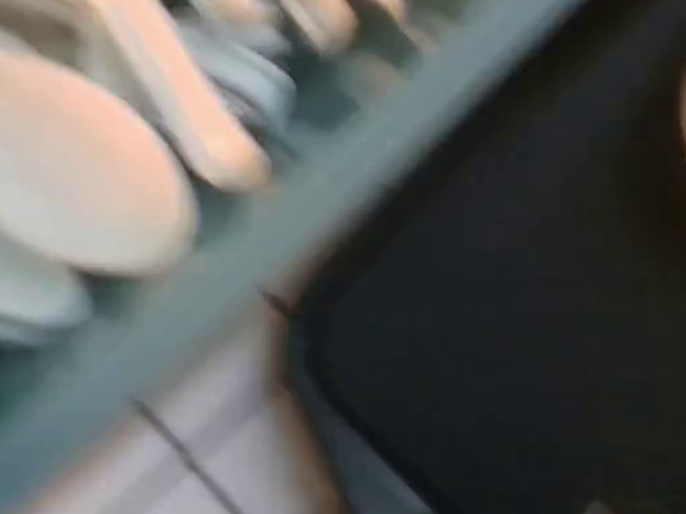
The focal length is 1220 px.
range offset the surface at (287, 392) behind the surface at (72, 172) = 8.3 centimetres
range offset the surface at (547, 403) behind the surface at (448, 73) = 9.6 centimetres
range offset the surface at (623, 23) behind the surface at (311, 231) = 14.0 centimetres
